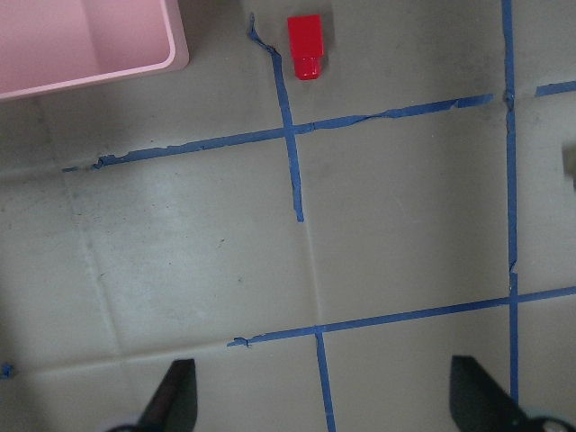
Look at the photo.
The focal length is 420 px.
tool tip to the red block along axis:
265 millimeters.
